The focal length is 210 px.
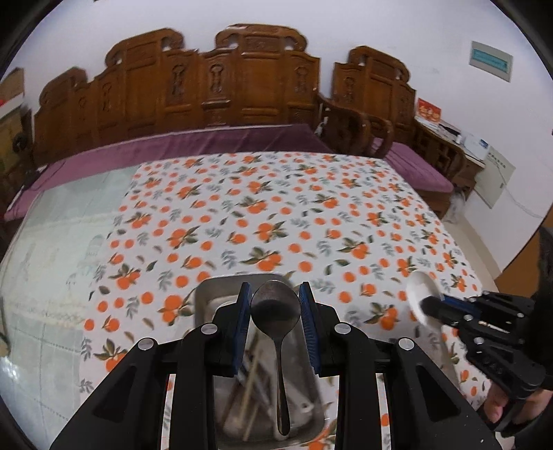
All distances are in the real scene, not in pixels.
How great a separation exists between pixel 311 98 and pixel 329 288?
1.174 meters

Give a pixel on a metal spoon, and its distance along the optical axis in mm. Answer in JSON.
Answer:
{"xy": [275, 306], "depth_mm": 115}

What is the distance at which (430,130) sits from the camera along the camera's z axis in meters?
1.073

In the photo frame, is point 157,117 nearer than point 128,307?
No

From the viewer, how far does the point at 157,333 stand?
23.8cm

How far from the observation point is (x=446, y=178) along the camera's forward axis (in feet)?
3.273

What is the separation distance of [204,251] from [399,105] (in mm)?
1607

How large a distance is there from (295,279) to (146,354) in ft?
0.916

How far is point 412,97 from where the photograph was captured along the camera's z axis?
109.7cm

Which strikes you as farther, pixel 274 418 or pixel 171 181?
pixel 171 181

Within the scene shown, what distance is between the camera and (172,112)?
0.953 meters

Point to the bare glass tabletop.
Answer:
[62,242]

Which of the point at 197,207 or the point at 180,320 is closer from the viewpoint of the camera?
the point at 180,320

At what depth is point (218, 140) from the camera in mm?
915

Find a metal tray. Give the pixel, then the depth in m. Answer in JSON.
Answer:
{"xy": [207, 290], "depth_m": 0.252}

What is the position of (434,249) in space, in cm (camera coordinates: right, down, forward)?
(37.8, 3.2, 40.5)

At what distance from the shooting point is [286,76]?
3.188ft

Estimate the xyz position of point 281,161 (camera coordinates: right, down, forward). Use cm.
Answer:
(1.4, -21.2, 58.2)

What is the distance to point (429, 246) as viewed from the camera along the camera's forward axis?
0.410 metres

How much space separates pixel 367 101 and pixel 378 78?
211 millimetres
